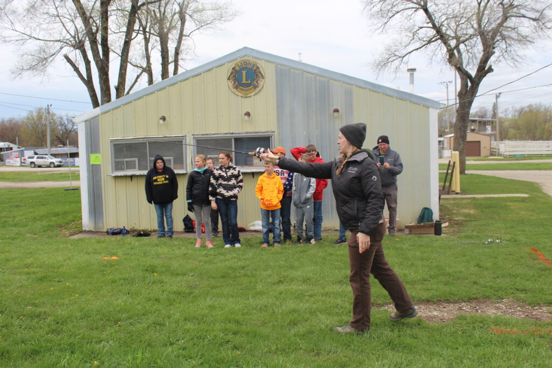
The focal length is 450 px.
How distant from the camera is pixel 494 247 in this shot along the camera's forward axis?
7195mm

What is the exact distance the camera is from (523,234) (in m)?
8.14

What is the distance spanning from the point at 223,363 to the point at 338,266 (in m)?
3.06

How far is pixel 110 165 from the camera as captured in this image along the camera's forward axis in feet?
33.7

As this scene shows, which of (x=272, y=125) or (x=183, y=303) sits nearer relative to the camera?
(x=183, y=303)

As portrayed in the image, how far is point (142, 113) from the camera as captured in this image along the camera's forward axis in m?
10.1

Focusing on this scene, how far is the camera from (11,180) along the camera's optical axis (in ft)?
91.5

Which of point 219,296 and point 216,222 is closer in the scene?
point 219,296

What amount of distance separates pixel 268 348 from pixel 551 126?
75.8 m

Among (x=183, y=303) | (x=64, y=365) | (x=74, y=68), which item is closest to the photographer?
(x=64, y=365)

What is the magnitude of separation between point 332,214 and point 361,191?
20.0 ft

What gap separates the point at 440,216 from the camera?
35.5 feet

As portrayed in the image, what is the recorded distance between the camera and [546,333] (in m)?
3.73

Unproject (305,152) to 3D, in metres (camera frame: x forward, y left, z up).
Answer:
(7.92, -0.52, 0.56)

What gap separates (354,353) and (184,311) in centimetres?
174

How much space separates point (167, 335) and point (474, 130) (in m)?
69.6

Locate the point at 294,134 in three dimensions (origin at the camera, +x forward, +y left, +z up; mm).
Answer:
(9688, -403, 1074)

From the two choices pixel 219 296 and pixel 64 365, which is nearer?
pixel 64 365

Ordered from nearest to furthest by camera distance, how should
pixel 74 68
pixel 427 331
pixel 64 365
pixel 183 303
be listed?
pixel 64 365 < pixel 427 331 < pixel 183 303 < pixel 74 68

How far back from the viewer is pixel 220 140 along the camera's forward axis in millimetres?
9922

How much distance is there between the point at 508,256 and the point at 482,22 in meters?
14.6

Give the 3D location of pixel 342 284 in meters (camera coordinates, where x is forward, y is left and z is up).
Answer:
(5.30, -0.79, -1.19)

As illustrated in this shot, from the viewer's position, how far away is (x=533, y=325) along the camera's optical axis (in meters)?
3.93
